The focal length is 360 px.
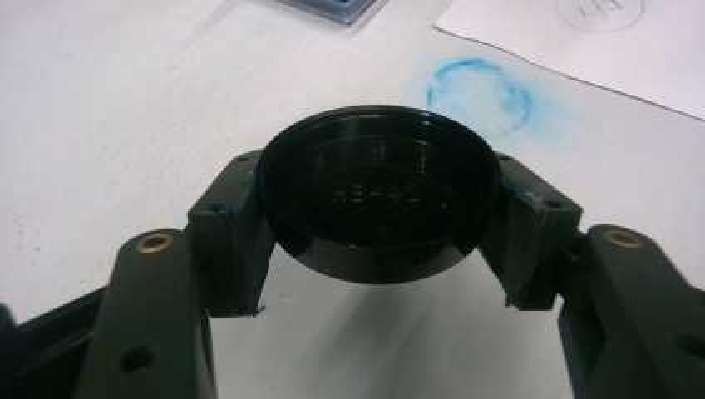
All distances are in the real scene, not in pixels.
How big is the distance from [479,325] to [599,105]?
10.9 centimetres

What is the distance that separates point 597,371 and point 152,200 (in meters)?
0.17

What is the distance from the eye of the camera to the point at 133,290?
2.42 inches

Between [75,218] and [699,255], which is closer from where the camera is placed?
[699,255]

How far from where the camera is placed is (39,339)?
0.06 m

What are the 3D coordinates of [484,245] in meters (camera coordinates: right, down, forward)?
(0.037, 0.013, 0.100)

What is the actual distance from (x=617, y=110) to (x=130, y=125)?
23.1cm

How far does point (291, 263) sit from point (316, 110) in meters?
0.08

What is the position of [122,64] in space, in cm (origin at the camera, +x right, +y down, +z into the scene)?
(-13.7, -8.1, 21.4)

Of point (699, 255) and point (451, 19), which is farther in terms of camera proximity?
point (451, 19)

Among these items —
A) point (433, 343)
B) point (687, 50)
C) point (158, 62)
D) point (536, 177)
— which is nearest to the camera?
point (536, 177)

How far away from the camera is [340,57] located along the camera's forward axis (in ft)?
0.62

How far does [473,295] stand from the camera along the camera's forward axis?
12.4 centimetres

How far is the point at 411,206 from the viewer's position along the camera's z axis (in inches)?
3.91

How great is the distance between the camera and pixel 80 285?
0.15 meters

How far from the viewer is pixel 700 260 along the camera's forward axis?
119mm

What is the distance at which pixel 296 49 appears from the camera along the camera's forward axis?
0.648 ft
